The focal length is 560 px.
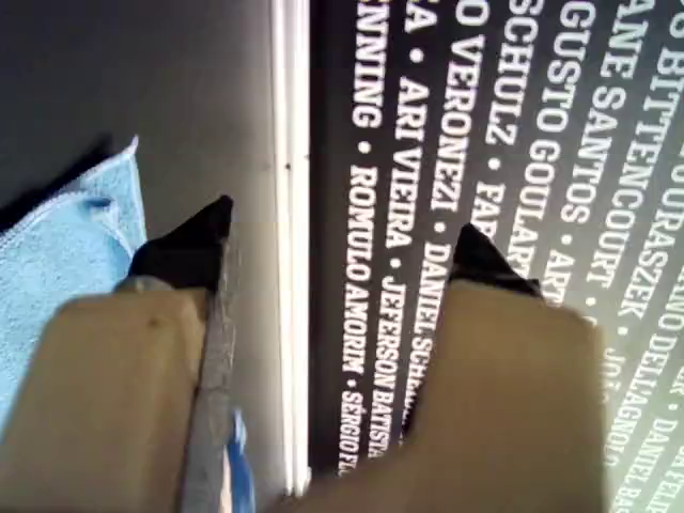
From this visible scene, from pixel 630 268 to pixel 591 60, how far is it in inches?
9.10

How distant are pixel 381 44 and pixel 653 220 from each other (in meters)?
0.320

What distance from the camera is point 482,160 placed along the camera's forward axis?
0.551 metres

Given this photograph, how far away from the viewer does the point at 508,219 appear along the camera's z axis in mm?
584

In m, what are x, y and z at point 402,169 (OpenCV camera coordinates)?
(0.087, -0.097, 0.571)

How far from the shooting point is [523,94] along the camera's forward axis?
507 millimetres

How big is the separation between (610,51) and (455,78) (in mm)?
129

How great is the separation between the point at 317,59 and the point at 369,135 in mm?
88

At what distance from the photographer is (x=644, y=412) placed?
70.8cm

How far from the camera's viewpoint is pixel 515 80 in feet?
1.647

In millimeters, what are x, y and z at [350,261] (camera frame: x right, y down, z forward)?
(38, -4, 650)

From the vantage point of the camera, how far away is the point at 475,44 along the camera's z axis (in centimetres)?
49.0

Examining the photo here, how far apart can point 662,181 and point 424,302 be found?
0.893 ft

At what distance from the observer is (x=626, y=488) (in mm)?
802

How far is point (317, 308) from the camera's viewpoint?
2.297ft

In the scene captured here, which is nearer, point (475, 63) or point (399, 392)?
point (475, 63)

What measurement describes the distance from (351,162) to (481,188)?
13.4 centimetres

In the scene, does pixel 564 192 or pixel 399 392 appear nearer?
pixel 564 192

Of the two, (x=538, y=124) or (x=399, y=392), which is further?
(x=399, y=392)

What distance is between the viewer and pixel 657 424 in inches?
28.27

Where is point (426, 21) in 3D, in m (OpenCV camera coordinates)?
(0.095, -0.210, 0.485)
